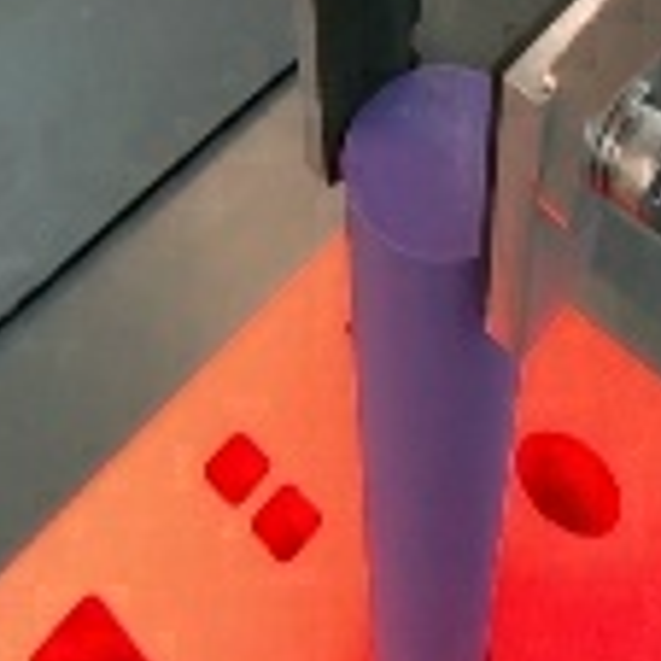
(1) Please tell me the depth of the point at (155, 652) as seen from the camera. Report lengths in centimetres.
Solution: It's about 27.8 cm away.
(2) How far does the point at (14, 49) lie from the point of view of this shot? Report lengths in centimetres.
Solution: It's about 43.7 cm away.
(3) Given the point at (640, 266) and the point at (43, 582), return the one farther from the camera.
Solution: It's the point at (640, 266).
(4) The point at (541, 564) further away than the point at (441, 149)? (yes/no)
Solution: Yes.
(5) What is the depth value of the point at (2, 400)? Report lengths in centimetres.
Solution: Its depth is about 39.9 cm.
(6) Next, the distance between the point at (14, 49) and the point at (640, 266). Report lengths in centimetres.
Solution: That's roughly 29.7 cm.
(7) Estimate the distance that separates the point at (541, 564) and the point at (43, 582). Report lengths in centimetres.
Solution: My estimate is 15.8 cm.
